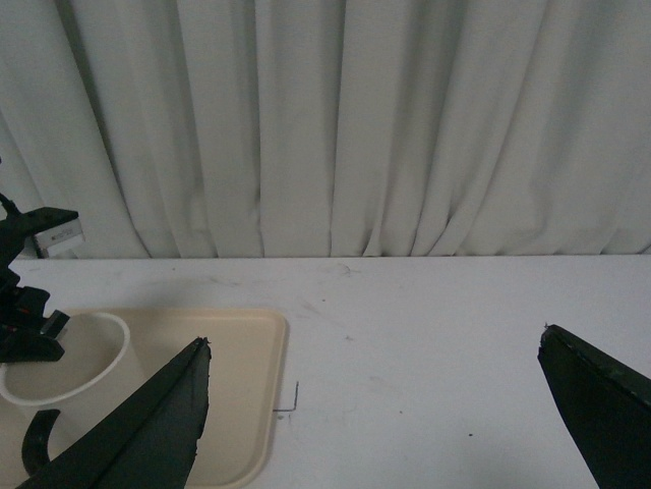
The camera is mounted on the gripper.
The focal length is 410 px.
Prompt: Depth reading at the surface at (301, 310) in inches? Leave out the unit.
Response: 20.7

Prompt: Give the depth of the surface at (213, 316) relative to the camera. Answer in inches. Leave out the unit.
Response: 20.1

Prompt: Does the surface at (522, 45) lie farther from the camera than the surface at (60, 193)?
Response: No.

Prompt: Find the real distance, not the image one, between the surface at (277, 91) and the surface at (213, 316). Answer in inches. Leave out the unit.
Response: 11.2

